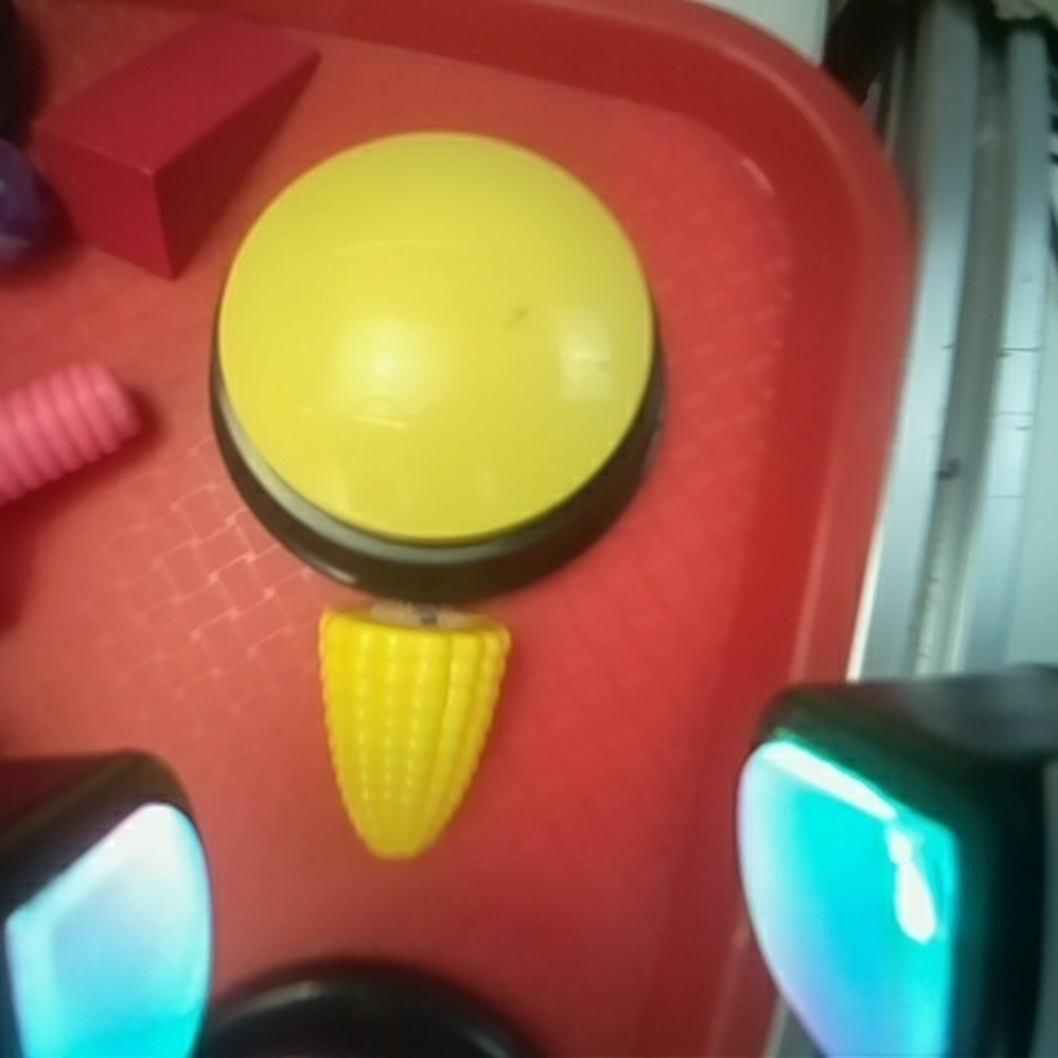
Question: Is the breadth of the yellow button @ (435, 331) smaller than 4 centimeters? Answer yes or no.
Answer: no

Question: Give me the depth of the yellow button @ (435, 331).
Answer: 11.4 centimeters

